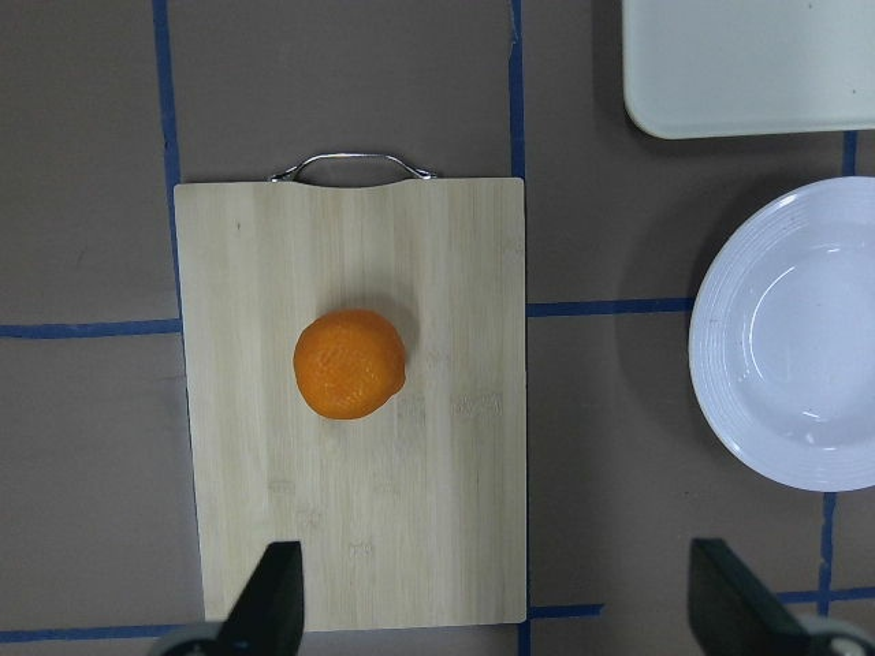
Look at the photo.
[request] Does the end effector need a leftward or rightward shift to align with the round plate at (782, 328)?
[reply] right
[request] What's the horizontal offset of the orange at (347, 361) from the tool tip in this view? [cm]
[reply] left 7.0 cm
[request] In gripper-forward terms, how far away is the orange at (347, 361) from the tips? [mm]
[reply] 231 mm
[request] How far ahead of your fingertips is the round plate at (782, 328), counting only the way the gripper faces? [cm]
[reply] 31.0 cm
